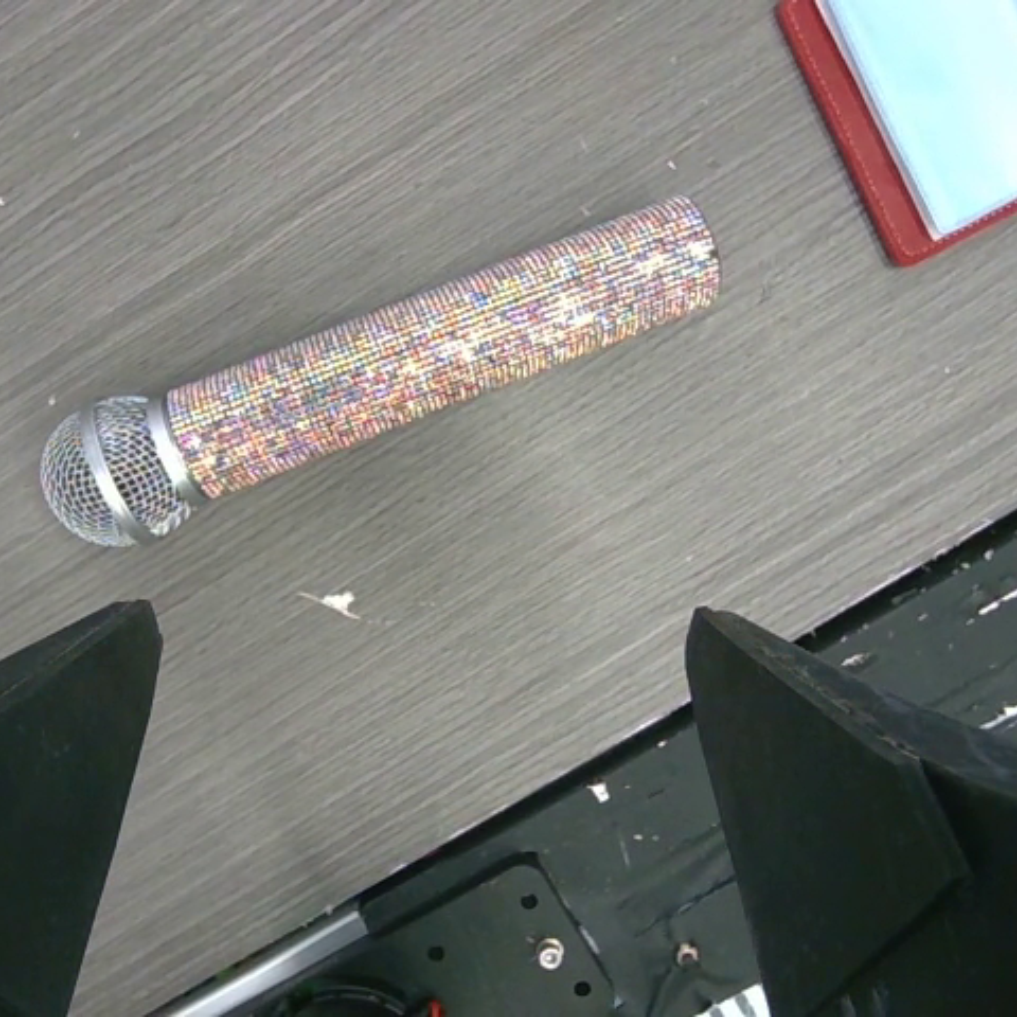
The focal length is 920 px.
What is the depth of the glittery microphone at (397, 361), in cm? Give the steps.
Actual size ≈ 22.6 cm
Edges: (49, 501), (710, 237)
Apparent size = √((710 - 49)² + (501 - 237)²) = 712 px
Distance from the camera = focal length × actual size / apparent size = 920 × 22.6 / 712 = 29.2 cm
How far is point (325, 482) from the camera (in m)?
0.34
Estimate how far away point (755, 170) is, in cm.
32.5
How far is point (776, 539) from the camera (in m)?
0.34
